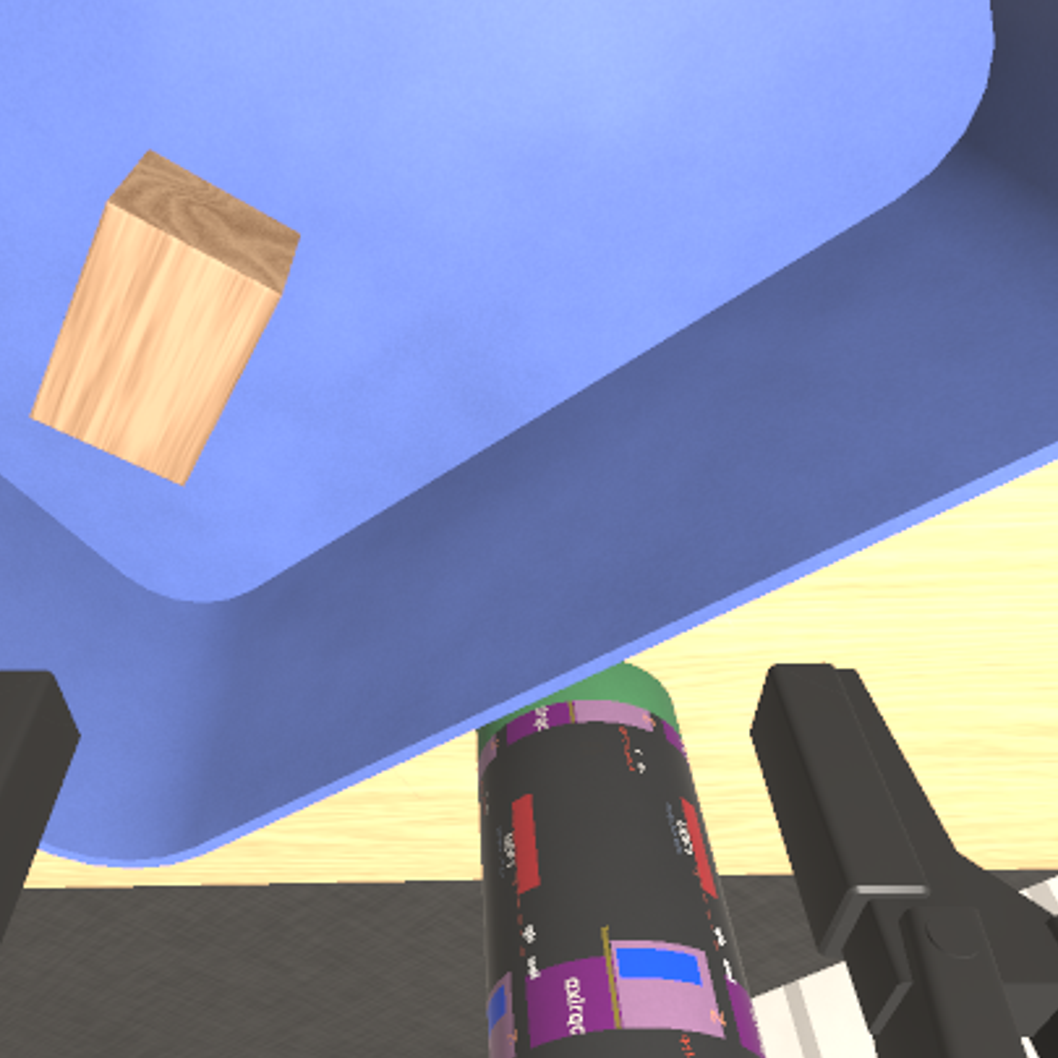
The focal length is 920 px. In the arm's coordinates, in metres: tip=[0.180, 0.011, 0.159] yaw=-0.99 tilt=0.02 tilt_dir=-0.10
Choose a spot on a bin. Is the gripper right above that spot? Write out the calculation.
Bin: at (474, 348)
Going straight down, the gripper lands at: (415, 400)
Gap right in the picture ≈ 0.012 m
Gap up in the picture ≈ 0.010 m
Picture right, in the arm's axes = (cos(yaw), sin(yaw)) = (cos(-0.99), sin(-0.99)) = (0.549, -0.836)
Picture up, in the arm's axes = (-sin(yaw), cos(yaw)) = (0.836, 0.549)
Move = gap right × picture right + gap up × picture up = 0.012 × (0.549, -0.836) + 0.010 × (0.836, 0.549) = (0.015, -0.005) m
Target = tip + move = (0.180, 0.011) + (0.015, -0.005) = (0.195, 0.006) m
Length of the move = √(0.015² + (-0.005)²) = 0.016 m
Lined up (within 0.02 m)? 0.016 < 0.02, so yes
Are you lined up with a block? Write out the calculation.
Block: at (163, 317)
Going straight down, the gripper lands at: (415, 400)
Gap right in the picture ≈ -0.038 m
Gap up in the picture ≈ 0.032 m
Picture right, in the arm's axes = (cos(yaw), sin(yaw)) = (cos(-0.99), sin(-0.99)) = (0.549, -0.836)
Picture up, in the arm's axes = (-sin(yaw), cos(yaw)) = (0.836, 0.549)
Move = gap right × picture right + gap up × picture up = -0.038 × (0.549, -0.836) + 0.032 × (0.836, 0.549) = (0.006, 0.049) m
Target = tip + move = (0.180, 0.011) + (0.006, 0.049) = (0.186, 0.060) m
Length of the move = √(0.006² + 0.049²) = 0.049 m
Lined up (within 0.02 m)? 0.049 ≥ 0.02, so no
